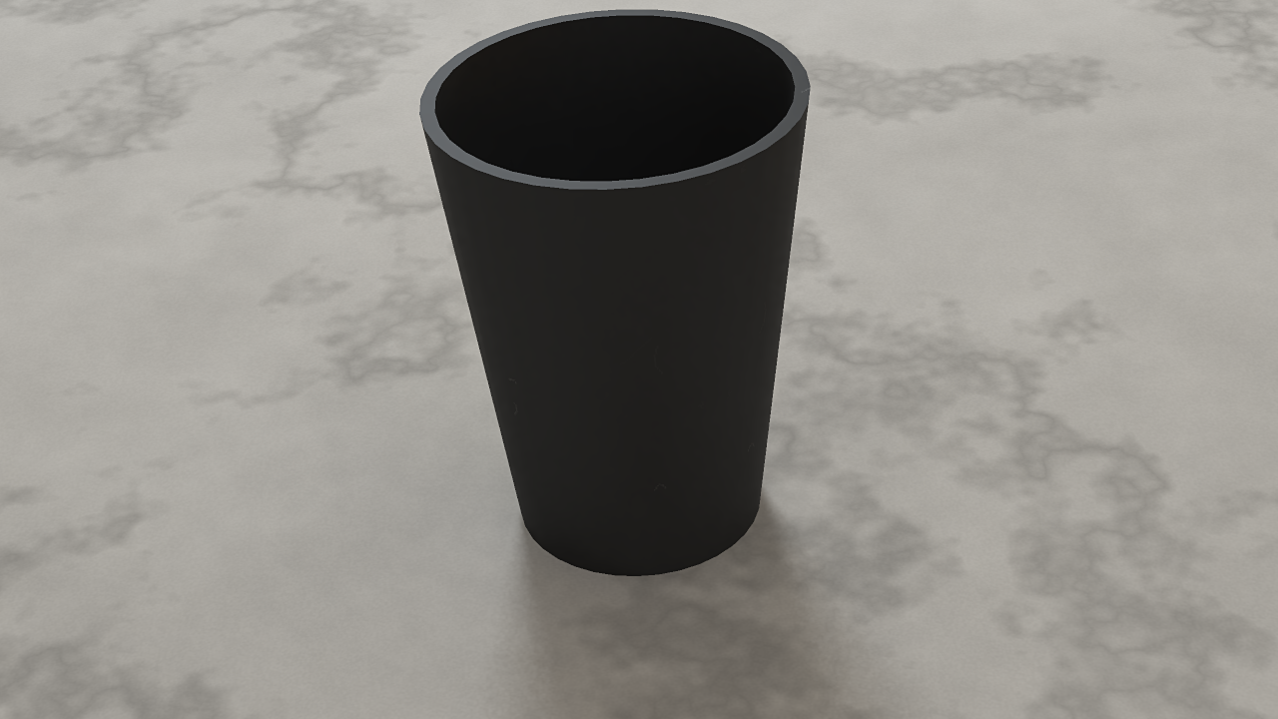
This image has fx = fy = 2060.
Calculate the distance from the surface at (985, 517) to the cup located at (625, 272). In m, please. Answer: 0.11
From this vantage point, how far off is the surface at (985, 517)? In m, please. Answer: 0.45
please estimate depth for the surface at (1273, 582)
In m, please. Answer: 0.43
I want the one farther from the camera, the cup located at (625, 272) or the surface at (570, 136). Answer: surface at (570, 136)
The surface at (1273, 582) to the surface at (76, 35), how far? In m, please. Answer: 0.43
